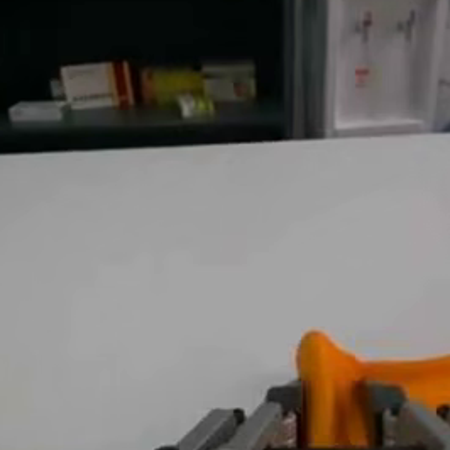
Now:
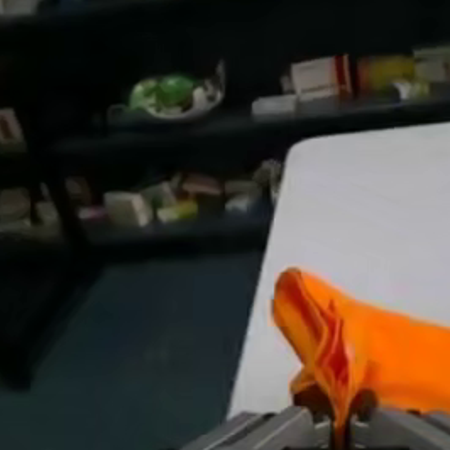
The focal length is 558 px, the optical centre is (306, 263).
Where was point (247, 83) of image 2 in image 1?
[5, 83]
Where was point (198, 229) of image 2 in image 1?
out of view
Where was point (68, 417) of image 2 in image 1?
out of view
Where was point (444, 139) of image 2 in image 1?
[71, 173]
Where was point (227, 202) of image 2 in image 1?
out of view
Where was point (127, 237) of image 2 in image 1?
out of view
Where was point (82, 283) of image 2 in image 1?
out of view
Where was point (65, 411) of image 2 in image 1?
out of view
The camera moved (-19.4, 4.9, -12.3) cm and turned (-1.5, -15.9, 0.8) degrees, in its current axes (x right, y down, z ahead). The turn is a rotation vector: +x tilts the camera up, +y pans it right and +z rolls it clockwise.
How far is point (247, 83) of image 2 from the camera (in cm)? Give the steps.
In image 1: (5, 83)
Lens distortion: small
With the camera's turn undone = (5, 83) rotated by (1.5, 15.9, -0.8) degrees = (179, 88)
Parallax in x = 179 - 247 = -68 px
Pixels from centre = 179 - 306 = -127 px
Depth = (focal length * move right - pixels from centre * move ahead) / parallax = (558 * (-19.4) - (-127) * (-12.3)) / (-68) = (-10825.2 - 1562.1) / (-68) = -12387.3 / (-68) = 182.2 cm
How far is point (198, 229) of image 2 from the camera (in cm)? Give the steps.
In image 1: out of view, so can't triangulate
Depth by eye ≈ 194.0 cm
